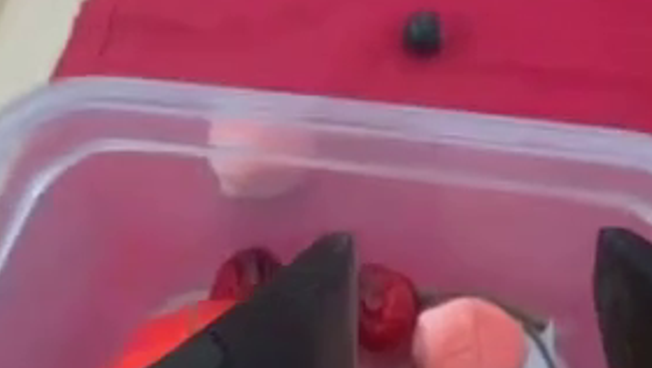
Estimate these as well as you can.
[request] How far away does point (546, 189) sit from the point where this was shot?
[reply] 166 mm from the camera.
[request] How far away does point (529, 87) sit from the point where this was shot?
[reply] 244 mm from the camera.
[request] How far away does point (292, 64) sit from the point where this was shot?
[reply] 260 mm from the camera.
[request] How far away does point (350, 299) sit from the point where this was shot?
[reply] 93 mm from the camera.
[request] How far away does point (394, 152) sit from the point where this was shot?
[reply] 170 mm from the camera.
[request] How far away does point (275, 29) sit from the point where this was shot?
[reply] 267 mm from the camera.
